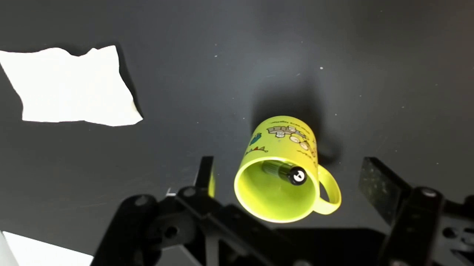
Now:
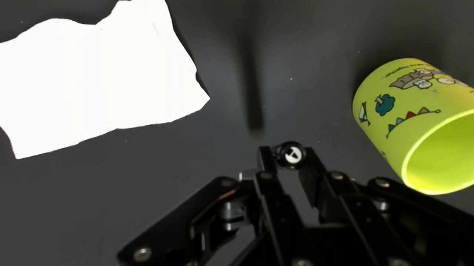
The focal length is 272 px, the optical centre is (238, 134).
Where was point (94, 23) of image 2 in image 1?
[78, 56]
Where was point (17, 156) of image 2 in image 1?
[22, 118]
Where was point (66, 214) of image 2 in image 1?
[43, 168]
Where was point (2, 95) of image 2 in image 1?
[22, 80]
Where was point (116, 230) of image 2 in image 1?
[73, 191]
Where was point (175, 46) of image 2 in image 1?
[121, 81]
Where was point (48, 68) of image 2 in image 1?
[49, 73]
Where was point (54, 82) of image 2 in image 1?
[51, 82]
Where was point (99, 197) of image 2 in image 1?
[65, 163]
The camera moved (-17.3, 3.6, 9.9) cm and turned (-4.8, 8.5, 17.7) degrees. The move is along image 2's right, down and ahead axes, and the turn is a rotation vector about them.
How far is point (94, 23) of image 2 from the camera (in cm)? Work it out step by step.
Match in image 1: (78, 56)
Lens distortion: small
With the camera's turn undone = (78, 56) rotated by (4.8, -8.5, -17.7) degrees = (-9, 88)
Parallax in x = -9 − 94 = -103 px
Pixels from centre = -9 − 238 = -247 px
Depth = (focal length × move right − pixels from centre × move ahead) ÷ parallax = (272 × (-17.3) − (-247) × 9.9) ÷ (-103) = (-4705.6 − (-2445.3)) ÷ (-103) = -2260.3 ÷ (-103) = 21.9 cm
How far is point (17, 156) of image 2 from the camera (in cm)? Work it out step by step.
Match in image 1: (22, 118)
Lens distortion: small
With the camera's turn undone = (22, 118) rotated by (4.8, -8.5, -17.7) degrees = (-49, 174)
Parallax in x = -49 − 17 = -66 px
Pixels from centre = -49 − 238 = -287 px
Depth = (focal length × move right − pixels from centre × move ahead) ÷ parallax = (272 × (-17.3) − (-287) × 9.9) ÷ (-66) = (-4705.6 − (-2841.3)) ÷ (-66) = -1864.3 ÷ (-66) = 28.2 cm
